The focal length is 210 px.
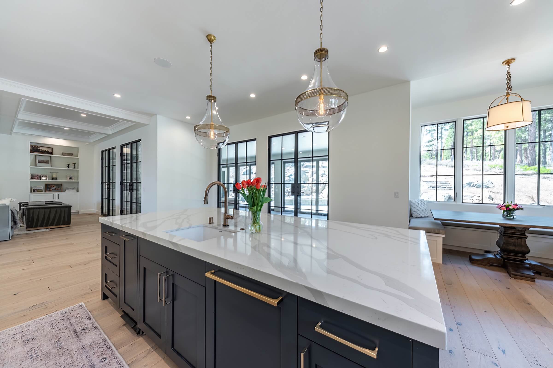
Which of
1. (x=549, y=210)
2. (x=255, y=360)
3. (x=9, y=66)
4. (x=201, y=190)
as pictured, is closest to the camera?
(x=255, y=360)

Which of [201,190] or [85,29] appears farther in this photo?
[201,190]

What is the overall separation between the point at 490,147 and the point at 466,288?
10.9 feet

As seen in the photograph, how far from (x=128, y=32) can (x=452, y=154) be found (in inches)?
234

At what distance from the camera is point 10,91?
337 centimetres

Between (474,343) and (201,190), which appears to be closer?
(474,343)

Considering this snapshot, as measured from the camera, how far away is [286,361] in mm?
775

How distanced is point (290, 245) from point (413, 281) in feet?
1.91

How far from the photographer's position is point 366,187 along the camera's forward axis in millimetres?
3678

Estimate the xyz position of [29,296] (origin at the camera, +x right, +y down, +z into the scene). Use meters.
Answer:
(-2.62, 1.19, 2.20)

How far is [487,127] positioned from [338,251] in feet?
11.9

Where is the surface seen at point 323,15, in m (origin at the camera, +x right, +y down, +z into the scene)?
(0.46, -1.63, 2.01)

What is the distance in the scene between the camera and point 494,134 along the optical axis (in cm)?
414

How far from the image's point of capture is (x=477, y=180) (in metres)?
4.27

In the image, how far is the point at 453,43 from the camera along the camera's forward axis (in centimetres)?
240

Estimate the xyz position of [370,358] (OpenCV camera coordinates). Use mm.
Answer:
(271, 503, 599)

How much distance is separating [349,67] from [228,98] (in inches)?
86.9

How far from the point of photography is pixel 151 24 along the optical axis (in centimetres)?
215

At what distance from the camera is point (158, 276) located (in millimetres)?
1291

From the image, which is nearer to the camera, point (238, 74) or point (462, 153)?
point (238, 74)

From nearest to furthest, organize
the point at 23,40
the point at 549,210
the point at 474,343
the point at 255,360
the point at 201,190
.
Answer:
the point at 255,360 < the point at 474,343 < the point at 23,40 < the point at 549,210 < the point at 201,190

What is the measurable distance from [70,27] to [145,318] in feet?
9.76

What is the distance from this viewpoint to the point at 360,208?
12.3 ft
